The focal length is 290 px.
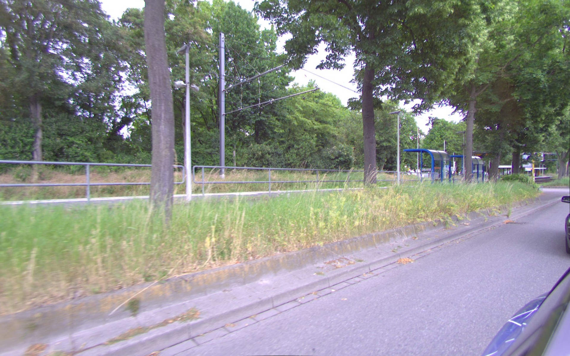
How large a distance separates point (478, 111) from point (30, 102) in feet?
80.6

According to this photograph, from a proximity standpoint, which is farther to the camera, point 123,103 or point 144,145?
point 123,103

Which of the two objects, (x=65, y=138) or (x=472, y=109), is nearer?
(x=472, y=109)

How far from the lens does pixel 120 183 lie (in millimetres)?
6767

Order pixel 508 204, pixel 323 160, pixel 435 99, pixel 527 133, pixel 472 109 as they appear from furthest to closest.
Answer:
1. pixel 323 160
2. pixel 527 133
3. pixel 472 109
4. pixel 508 204
5. pixel 435 99

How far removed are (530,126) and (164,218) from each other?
29596 mm

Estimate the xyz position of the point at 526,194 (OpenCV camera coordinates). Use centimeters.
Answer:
(1231, 95, 1478)

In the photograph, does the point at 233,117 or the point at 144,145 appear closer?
the point at 144,145

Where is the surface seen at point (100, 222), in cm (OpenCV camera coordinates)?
(-230, 59, 375)

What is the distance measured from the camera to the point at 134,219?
3965mm

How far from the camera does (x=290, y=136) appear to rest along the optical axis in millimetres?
27826

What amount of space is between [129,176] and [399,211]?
15495 millimetres

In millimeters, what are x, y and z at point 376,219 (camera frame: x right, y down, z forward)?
(2036, 914, 6284)

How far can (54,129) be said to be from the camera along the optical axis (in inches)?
633

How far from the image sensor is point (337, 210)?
5.73 m

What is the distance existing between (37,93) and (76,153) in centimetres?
340

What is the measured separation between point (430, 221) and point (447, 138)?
192 ft

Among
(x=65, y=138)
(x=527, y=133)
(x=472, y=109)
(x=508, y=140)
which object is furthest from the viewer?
(x=527, y=133)

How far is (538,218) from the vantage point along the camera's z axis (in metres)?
10.5

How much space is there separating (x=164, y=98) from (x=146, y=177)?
14.5 metres

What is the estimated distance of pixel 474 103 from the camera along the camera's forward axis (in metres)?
14.6

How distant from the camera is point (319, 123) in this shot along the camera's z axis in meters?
28.5

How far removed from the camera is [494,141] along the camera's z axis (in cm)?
1986
